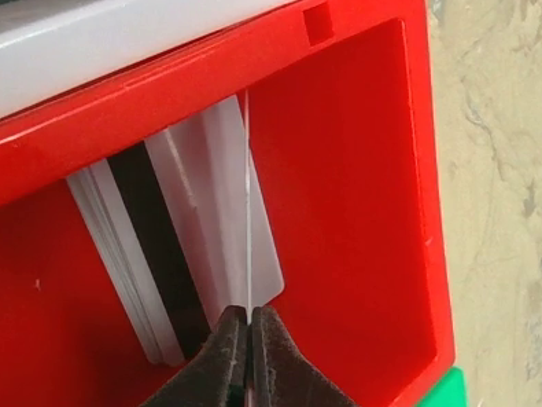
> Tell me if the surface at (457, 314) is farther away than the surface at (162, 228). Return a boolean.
true
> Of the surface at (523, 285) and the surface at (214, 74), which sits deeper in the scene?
surface at (523, 285)
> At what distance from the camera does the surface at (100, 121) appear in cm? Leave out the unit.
9.4
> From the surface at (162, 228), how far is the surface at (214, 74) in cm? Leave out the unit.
8.5
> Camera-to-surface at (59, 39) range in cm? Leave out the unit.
8.9
